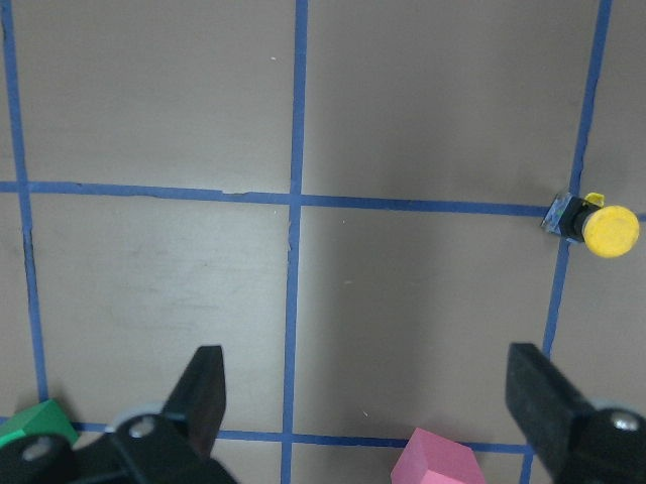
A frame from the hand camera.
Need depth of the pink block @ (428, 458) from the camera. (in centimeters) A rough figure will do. About 42 centimetres.
